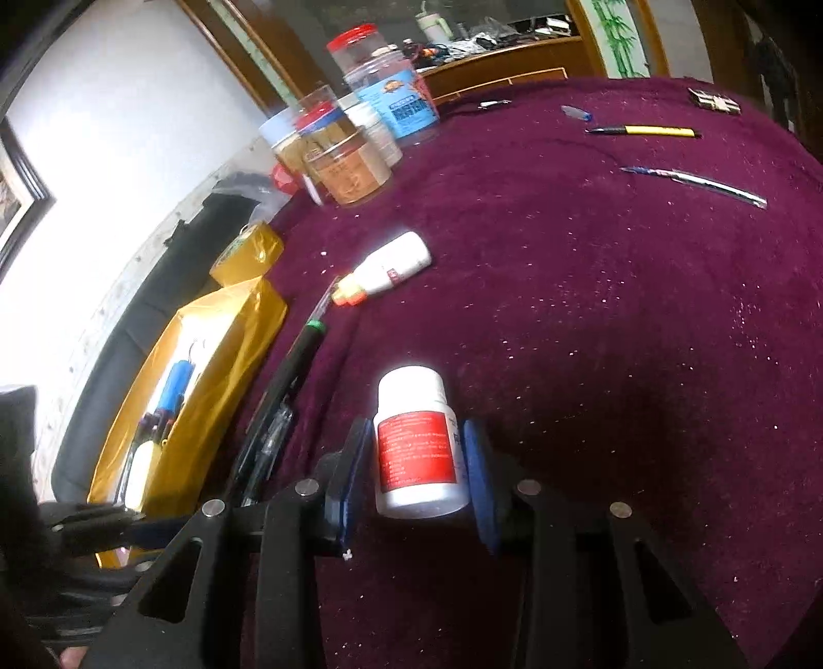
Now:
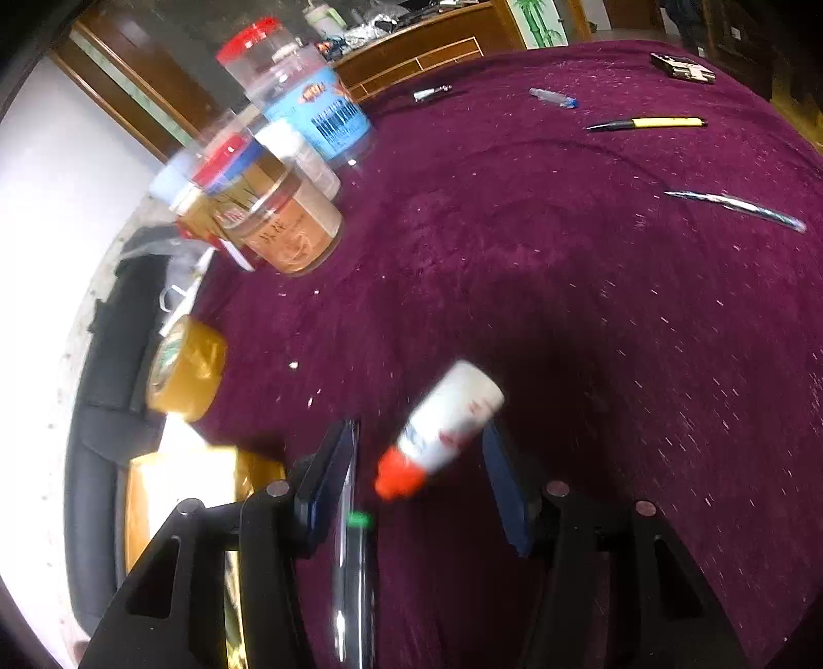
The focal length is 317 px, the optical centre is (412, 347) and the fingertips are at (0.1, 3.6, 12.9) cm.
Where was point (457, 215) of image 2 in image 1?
[461, 177]
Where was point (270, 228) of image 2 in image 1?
[337, 166]
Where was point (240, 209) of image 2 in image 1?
[320, 149]
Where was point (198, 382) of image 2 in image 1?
[255, 262]
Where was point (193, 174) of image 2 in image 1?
[293, 122]
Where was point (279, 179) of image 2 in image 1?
[350, 135]
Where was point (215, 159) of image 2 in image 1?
[310, 114]
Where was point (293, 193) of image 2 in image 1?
[358, 147]
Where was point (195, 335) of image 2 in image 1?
[263, 232]
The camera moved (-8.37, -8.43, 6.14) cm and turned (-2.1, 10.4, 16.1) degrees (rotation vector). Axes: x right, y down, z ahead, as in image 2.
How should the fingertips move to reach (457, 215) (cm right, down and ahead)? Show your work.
Same point in image 1: (461, 177)
Lens distortion: large, but it has little effect on this depth
Corrected for the turn = (461, 177) rotated by (2.1, -10.4, -16.1) degrees = (353, 162)
Parallax in x = 353 - 457 = -104 px
Pixels from centre = 353 - 412 = -59 px
Depth = (focal length × move right - pixels from centre × move ahead) / parallax = (317 × (-8.37) - (-59) × 6.14) / (-104) = (-2653.29 - (-362.26)) / (-104) = -2291.03 / (-104) = 22.0 cm
Right of the camera ≈ 3.3 cm
Down from the camera ≈ -9.9 cm
From the fingertips = (right, down, depth) - fingertips = (3.3, -9.9, 22.0) - (0.1, 3.6, 12.9) = (3.2, -13.5, 9.1) cm
Between the fingers? no
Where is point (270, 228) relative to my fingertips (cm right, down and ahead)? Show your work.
Same point in image 1: (337, 166)
Lens distortion: too large to triangulate
Depth ≈ 22.2 cm
Right of the camera ≈ -11.3 cm
Down from the camera ≈ -9.5 cm
From the fingertips = (right, down, depth) - fingertips = (-11.3, -9.5, 22.2) - (0.1, 3.6, 12.9) = (-11.4, -13.1, 9.3) cm
Between the fingers? no
